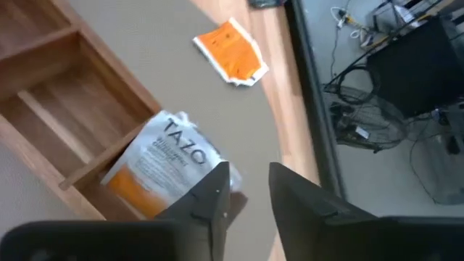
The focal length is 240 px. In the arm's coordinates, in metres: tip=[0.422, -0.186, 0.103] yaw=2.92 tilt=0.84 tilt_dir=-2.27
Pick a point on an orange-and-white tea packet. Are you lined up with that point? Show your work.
Orange-and-white tea packet: at (163, 163)
Going straight down, the gripper lands at: (184, 194)
Gap right in the picture ≈ -0.031 m
Gap up in the picture ≈ 0.013 m
Picture right, in the arm's axes = (cos(yaw), sin(yaw)) = (cos(2.92), sin(2.92)) = (-0.976, 0.220)
Picture up, in the arm's axes = (-sin(yaw), cos(yaw)) = (-0.220, -0.976)
Move = gap right × picture right + gap up × picture up = -0.031 × (-0.976, 0.220) + 0.013 × (-0.220, -0.976) = (0.027, -0.020) m
Target = tip + move = (0.422, -0.186) + (0.027, -0.020) = (0.449, -0.206) m
Length of the move = √(0.027² + (-0.020)²) = 0.034 m
Lined up (within 0.02 m)? 0.034 ≥ 0.02, so no
